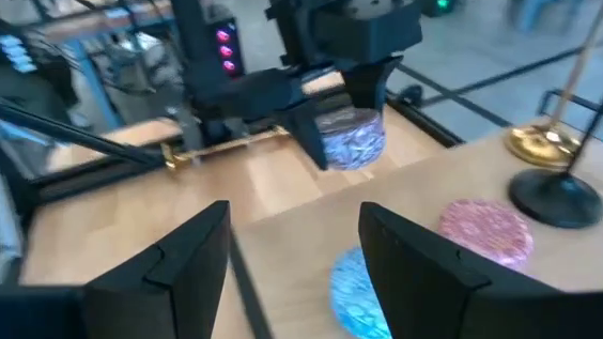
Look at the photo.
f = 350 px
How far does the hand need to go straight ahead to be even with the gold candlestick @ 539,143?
9.4 inches

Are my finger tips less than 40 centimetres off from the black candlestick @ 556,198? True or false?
true

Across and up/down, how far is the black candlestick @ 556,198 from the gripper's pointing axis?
9.4 inches to the right; 3.2 inches down

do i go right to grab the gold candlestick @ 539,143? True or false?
true

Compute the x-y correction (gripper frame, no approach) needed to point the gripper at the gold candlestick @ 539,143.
10.6 inches to the right; 2.2 inches down

